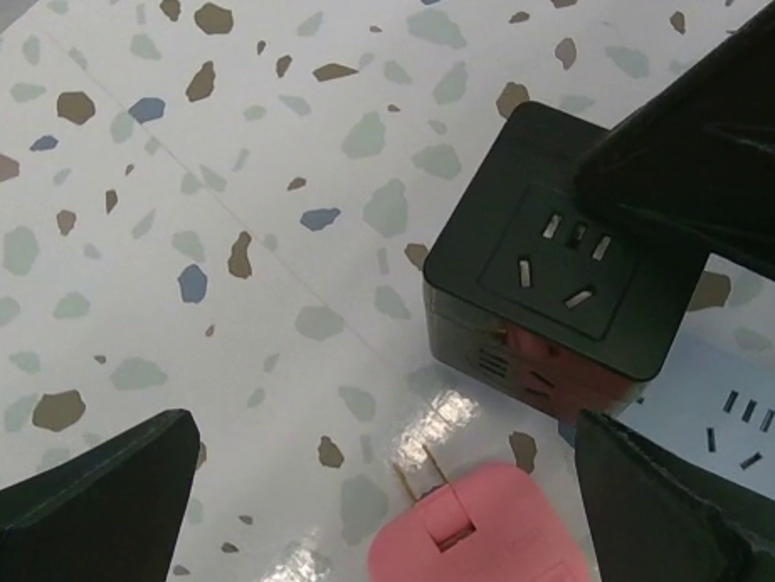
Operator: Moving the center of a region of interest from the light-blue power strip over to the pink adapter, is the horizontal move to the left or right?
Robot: left
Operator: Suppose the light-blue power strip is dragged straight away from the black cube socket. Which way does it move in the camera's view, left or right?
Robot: right
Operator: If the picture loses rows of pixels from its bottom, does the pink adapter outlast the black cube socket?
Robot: no
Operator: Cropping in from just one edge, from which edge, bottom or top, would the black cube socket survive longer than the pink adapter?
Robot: bottom
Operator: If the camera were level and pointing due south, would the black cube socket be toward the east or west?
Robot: west
